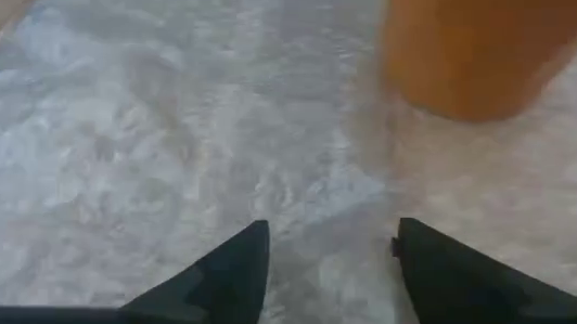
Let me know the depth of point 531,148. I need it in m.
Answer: 0.136 metres.
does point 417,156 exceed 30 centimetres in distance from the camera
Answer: No.
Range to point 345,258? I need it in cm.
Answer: 11.3 centimetres.
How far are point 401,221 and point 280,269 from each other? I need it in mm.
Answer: 41 millimetres.
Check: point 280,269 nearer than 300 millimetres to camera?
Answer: Yes.
